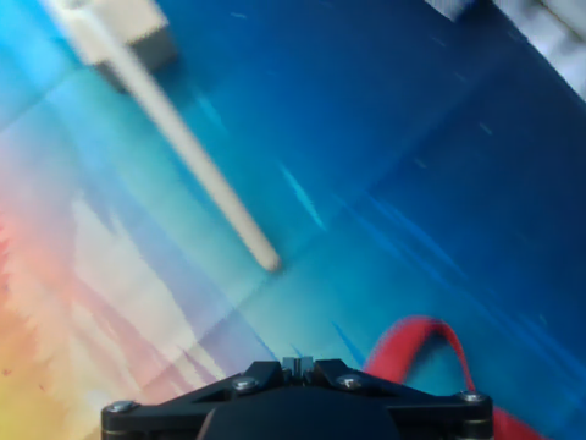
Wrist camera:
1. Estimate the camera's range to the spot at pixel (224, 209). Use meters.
roughly 0.388 meters
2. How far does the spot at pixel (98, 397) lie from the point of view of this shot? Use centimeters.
roughly 40.4 centimeters
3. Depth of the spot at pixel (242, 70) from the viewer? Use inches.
roughly 16.7 inches
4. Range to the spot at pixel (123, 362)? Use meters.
roughly 0.406 meters
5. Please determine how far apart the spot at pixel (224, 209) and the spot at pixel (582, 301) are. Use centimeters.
roughly 27.8 centimeters
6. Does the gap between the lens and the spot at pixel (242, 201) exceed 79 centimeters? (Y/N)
N
